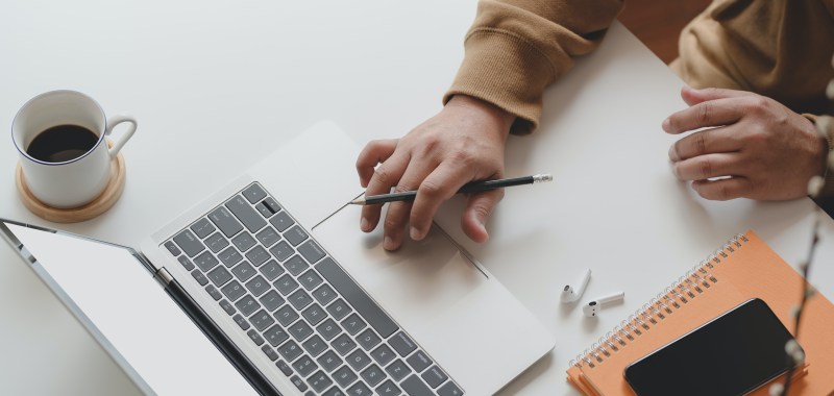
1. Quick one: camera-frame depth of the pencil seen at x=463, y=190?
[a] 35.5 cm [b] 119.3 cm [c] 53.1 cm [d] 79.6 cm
[b] 119.3 cm
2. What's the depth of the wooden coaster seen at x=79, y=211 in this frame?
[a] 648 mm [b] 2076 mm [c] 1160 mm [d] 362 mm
[c] 1160 mm
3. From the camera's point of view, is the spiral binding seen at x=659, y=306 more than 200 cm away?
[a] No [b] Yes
[a] No
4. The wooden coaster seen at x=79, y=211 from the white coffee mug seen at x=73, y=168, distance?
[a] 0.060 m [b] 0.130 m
[a] 0.060 m
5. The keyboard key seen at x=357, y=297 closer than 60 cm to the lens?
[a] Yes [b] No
[b] No
